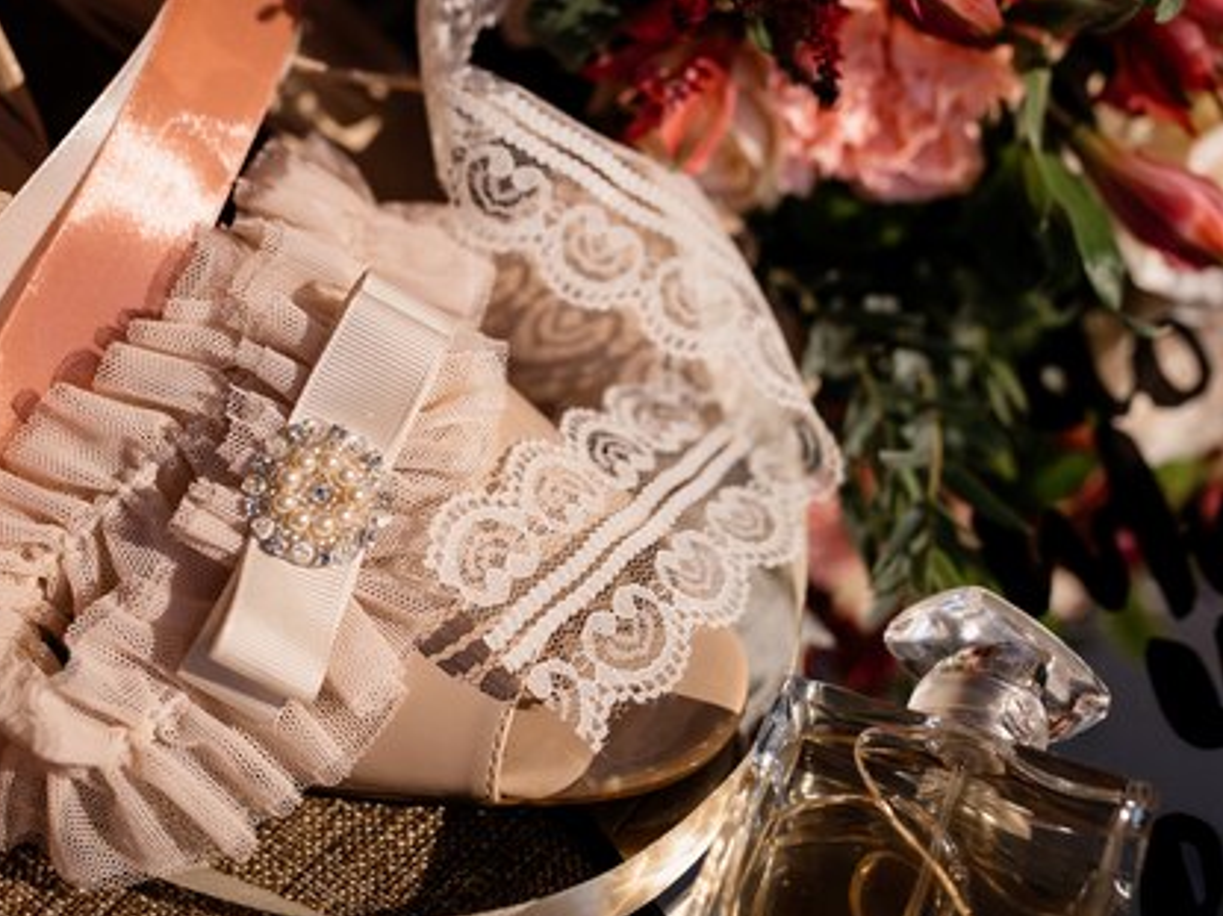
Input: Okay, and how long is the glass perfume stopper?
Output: 0.034 m
